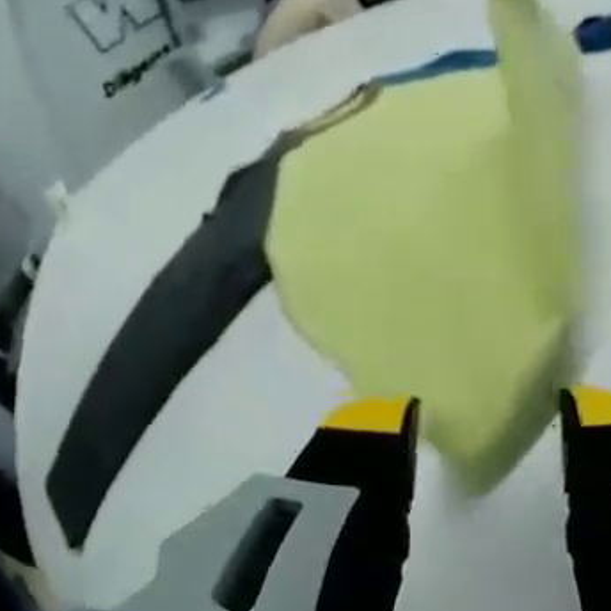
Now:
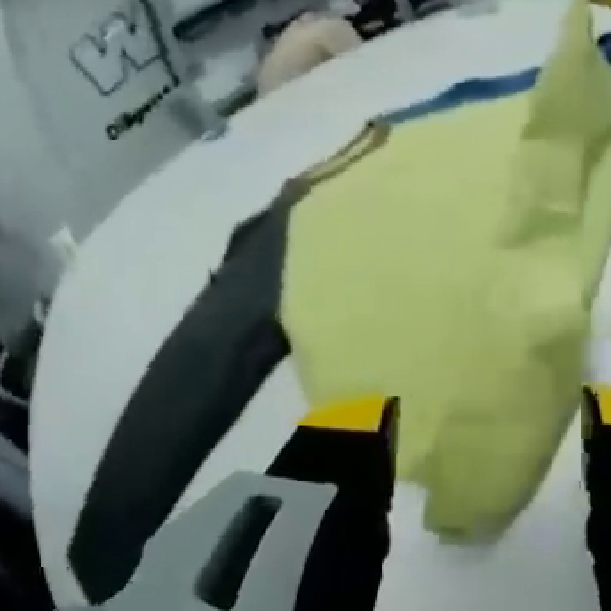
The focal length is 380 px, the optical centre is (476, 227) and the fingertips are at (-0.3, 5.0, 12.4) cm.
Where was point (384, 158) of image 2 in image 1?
[370, 117]
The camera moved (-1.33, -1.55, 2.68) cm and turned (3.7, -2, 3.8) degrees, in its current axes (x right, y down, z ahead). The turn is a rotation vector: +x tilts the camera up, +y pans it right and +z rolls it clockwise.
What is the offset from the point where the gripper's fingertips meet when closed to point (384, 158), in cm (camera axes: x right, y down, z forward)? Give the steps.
Match in image 1: (370, 117)
Lens distortion: small
Corrected for the turn = (370, 117) rotated by (-3.7, 2, -3.8) degrees = (380, 151)
Shift in y = 151 - 158 = -7 px, too small to triangulate
Estimated depth ~ 32.8 cm
Right of the camera ~ -8.2 cm
Down from the camera ~ -6.1 cm
From the fingertips = (right, down, depth) - fingertips = (-8.2, -6.1, 32.8) - (-0.3, 5.0, 12.4) = (-7.9, -11.1, 20.4) cm
Between the fingers? no
